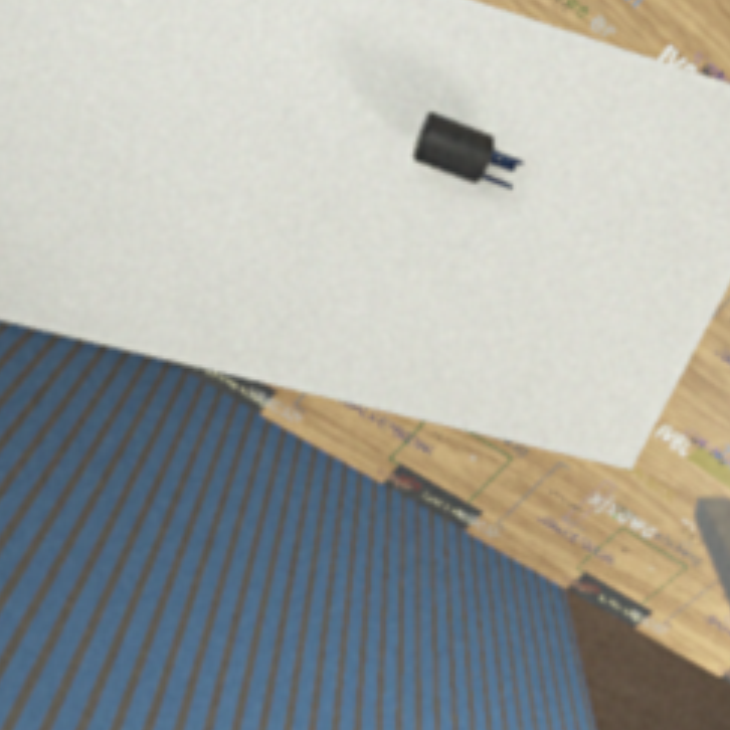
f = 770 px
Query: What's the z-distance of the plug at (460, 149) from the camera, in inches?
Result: 13.9
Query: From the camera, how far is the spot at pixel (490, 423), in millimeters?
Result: 463
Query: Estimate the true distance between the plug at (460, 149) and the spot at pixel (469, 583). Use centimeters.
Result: 77.1
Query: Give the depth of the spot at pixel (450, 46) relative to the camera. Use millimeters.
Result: 353
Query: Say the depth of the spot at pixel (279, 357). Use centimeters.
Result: 44.8
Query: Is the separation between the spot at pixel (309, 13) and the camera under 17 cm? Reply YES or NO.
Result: NO
